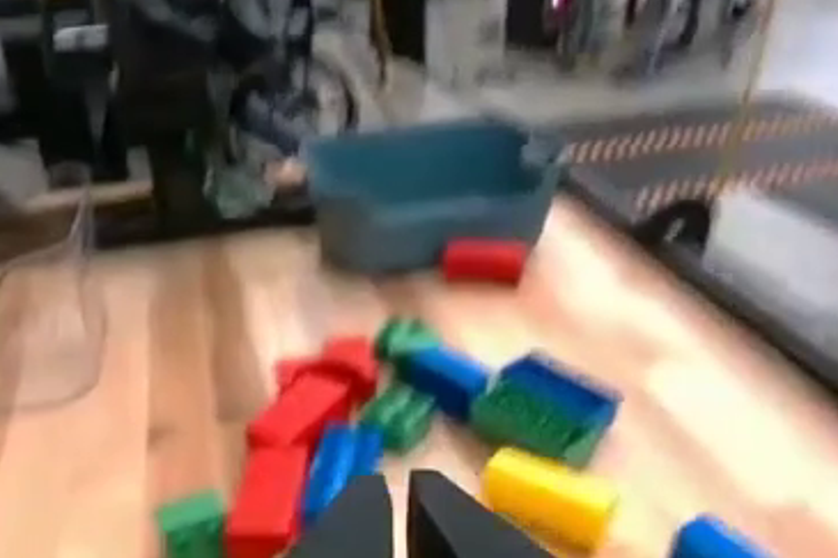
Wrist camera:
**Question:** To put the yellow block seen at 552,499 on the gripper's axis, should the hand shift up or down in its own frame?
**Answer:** down

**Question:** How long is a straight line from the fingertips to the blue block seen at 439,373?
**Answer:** around 339 mm

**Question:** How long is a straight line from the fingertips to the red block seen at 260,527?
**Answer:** around 247 mm

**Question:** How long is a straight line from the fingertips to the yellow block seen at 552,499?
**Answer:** around 271 mm

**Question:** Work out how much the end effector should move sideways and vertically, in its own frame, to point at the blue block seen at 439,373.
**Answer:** right: 60 mm; down: 97 mm

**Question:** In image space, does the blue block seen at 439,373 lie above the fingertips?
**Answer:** yes

